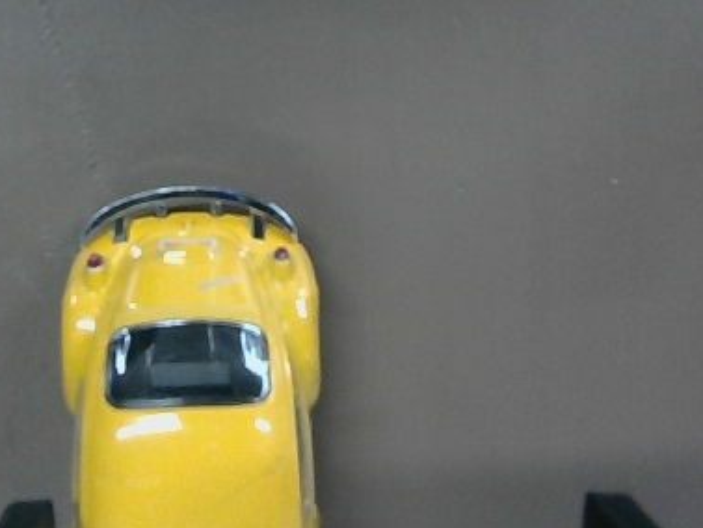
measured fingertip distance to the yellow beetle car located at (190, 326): 1.8in.
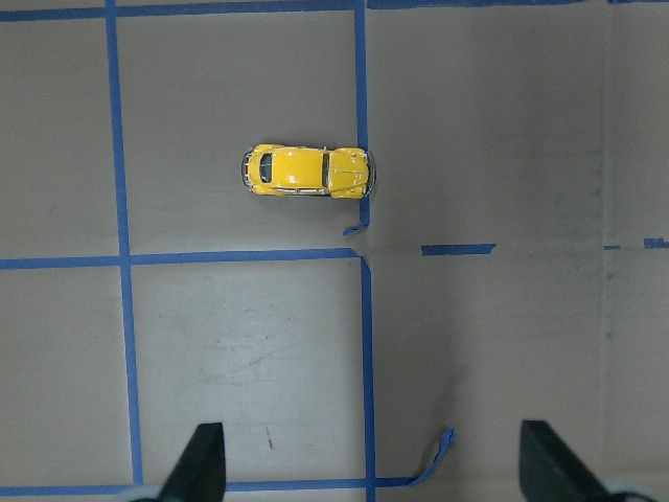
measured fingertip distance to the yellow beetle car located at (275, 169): 12.5in.
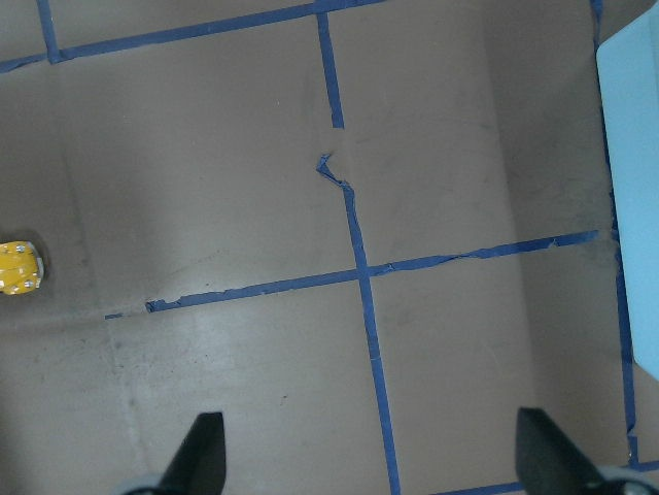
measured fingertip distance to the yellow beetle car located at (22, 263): 16.2in.
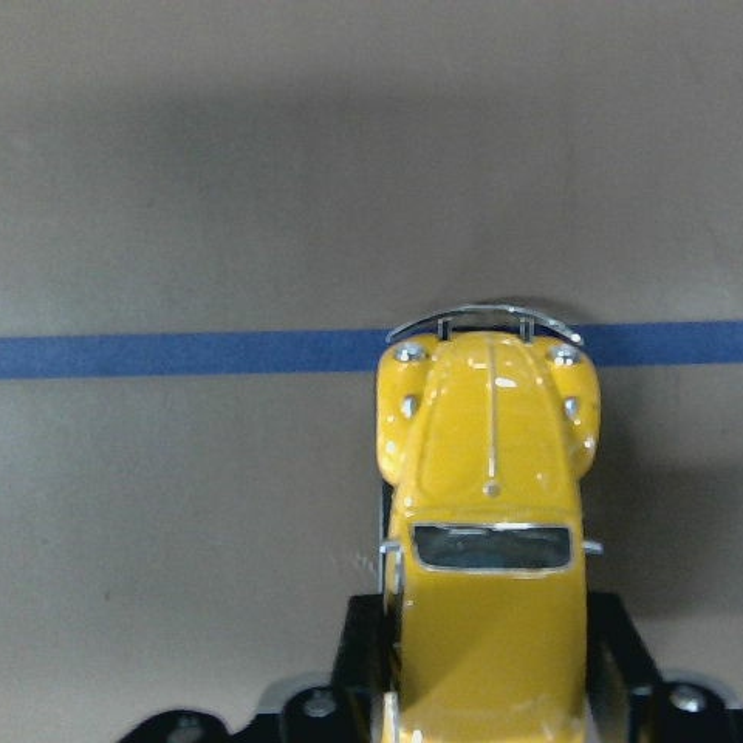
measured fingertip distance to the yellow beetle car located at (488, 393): 2.2in.
